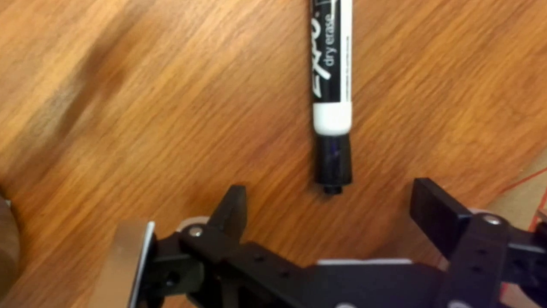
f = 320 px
the marker @ (331, 76) distance from viewpoint - 14.1 centimetres
pixel (488, 287) distance from the marker @ (331, 76) - 9.7 centimetres
viewer distance to pixel (72, 147) - 14.5 centimetres
